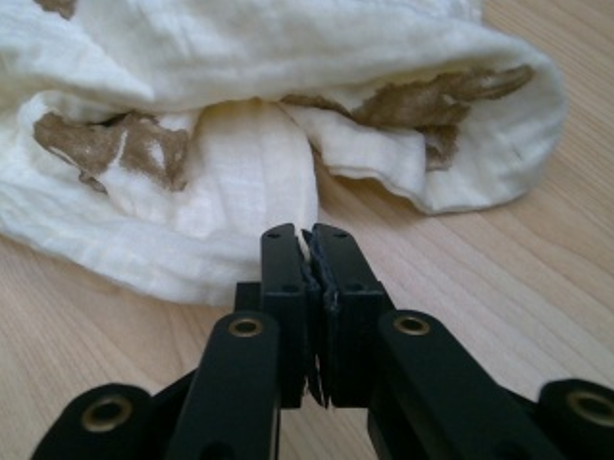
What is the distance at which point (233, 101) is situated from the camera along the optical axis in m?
0.140

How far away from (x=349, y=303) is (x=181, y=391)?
32 mm

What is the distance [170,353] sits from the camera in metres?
0.123

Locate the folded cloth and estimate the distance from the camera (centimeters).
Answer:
(199,56), 11.4 centimeters

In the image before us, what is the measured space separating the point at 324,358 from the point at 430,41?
79 mm

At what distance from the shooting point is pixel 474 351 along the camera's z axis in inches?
5.19

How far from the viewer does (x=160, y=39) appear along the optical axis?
114mm

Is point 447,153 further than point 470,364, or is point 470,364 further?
point 447,153

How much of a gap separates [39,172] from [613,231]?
0.193m

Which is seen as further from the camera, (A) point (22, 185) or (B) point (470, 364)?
(A) point (22, 185)

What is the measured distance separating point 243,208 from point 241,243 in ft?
0.045

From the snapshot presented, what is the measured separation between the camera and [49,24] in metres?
0.130

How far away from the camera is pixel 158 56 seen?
0.117 meters

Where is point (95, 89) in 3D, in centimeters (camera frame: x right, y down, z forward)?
(-6.3, -4.2, 11.9)

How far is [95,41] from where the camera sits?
0.126 meters

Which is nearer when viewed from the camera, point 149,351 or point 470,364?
point 470,364

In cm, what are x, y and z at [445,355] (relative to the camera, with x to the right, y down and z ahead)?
(2.1, 1.9, 6.4)

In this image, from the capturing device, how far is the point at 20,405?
114 mm
